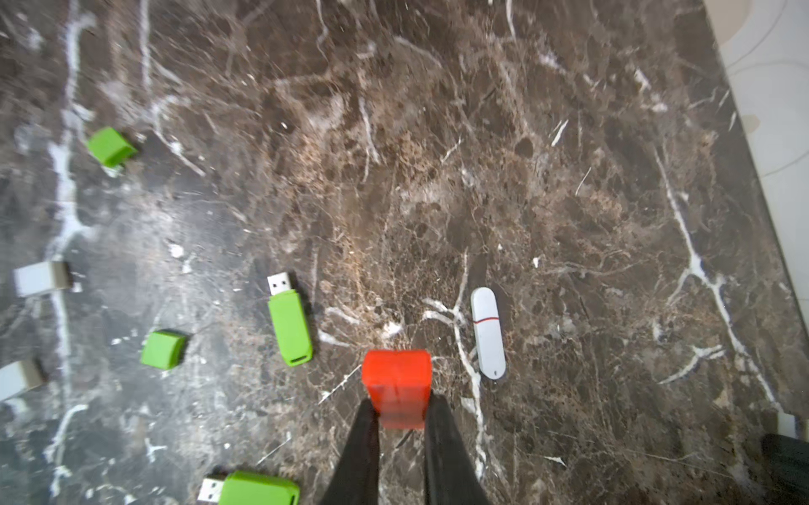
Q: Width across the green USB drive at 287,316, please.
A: 0.8 inches
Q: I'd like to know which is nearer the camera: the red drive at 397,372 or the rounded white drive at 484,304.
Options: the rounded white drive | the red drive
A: the red drive
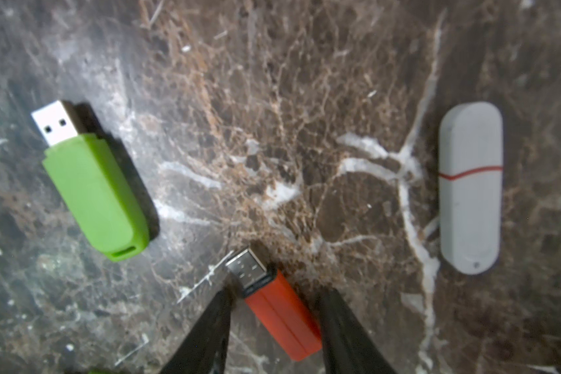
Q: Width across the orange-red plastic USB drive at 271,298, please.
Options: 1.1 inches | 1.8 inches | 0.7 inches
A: 0.7 inches
